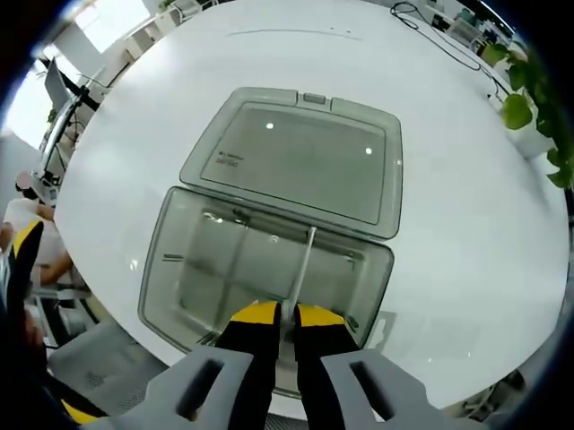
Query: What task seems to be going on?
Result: The gripper seems to be putting a thin stick-like object into a box or taking it out.
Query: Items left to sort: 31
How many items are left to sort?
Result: 31 items
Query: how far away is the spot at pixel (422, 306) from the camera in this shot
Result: 0.127 meters
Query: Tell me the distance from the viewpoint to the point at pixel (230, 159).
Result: 0.140 meters
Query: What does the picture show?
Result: A gripper with yellow-tipped fingers reaches into an open see-through grey box on a white table, holding a thin pale stick-like object.
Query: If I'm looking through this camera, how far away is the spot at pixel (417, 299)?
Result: 0.129 meters
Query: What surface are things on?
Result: They are on a white table with a rounded edge, in a bright room.
